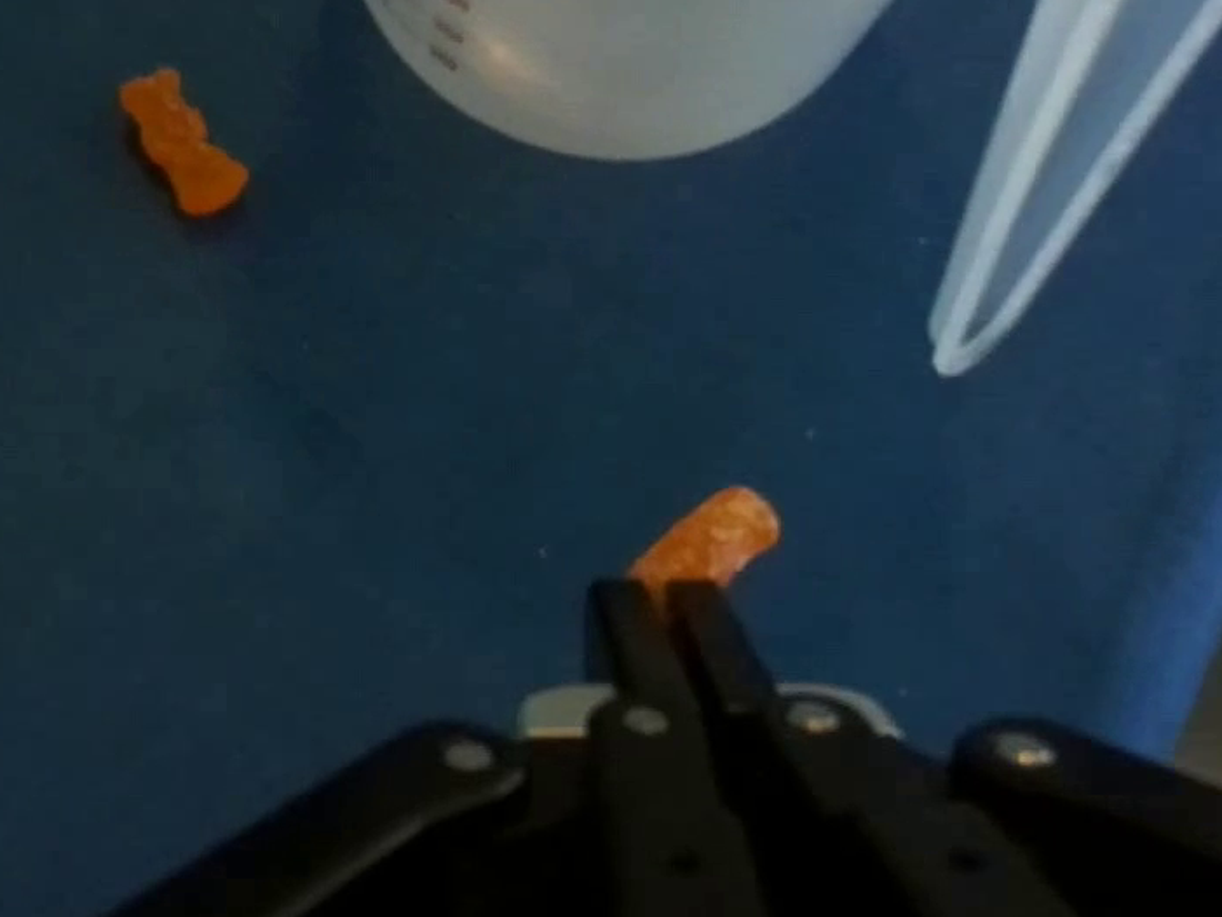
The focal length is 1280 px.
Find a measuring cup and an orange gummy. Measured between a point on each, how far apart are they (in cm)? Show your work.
Measuring cup: pixel (626, 11), depth ≈ 18.8 cm
Orange gummy: pixel (208, 176), depth ≈ 23.5 cm
Gap across the image ≈ 7.1 cm
Depth gap = 23.5 − 18.8 = 4.7 cm
Distance = √(gap across the image² + depth gap²) = √(7.1² + 4.7²) = 8.5 cm
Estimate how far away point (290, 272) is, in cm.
23.6
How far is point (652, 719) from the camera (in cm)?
12.9
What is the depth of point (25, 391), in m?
0.226
